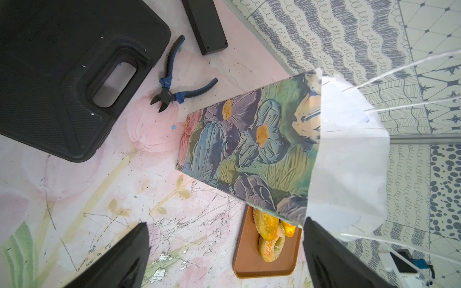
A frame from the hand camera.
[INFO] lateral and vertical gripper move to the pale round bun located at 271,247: right: 11.5 centimeters; down: 33.3 centimeters
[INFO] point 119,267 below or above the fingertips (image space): below
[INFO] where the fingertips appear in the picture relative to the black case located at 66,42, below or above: below
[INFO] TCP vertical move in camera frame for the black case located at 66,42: up
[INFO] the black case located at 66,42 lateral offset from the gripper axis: left: 19.1 centimeters
